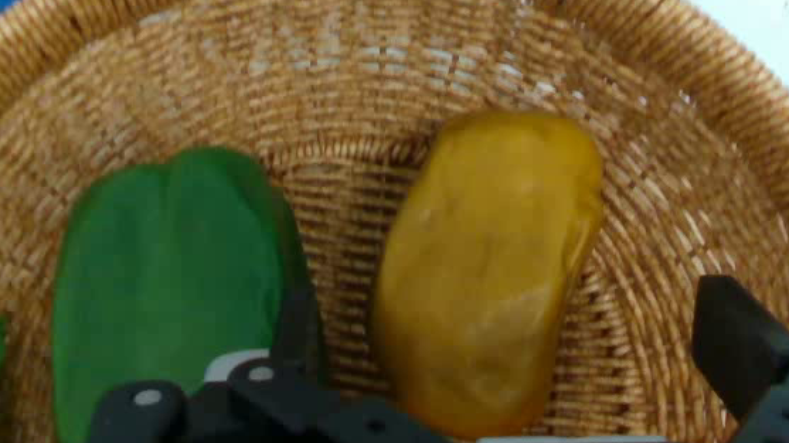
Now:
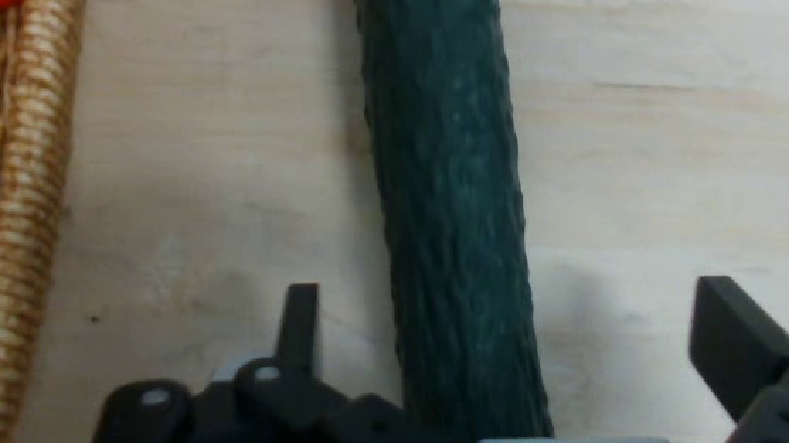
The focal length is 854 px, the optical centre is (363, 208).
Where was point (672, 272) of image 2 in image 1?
out of view
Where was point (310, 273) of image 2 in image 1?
out of view
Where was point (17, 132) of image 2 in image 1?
out of view
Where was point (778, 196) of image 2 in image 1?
out of view
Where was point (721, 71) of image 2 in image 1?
out of view
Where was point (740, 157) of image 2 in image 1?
out of view
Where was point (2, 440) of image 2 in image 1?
out of view
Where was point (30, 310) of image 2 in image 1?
out of view
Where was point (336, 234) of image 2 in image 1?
out of view
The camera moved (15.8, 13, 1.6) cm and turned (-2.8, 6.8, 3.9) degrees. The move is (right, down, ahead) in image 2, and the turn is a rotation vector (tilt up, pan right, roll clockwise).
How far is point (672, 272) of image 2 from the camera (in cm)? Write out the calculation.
Match in image 1: out of view, so can't triangulate
Estimated depth ≈ 23.5 cm
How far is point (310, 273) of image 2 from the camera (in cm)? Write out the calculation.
Match in image 1: out of view, so can't triangulate
Estimated depth ≈ 23.1 cm
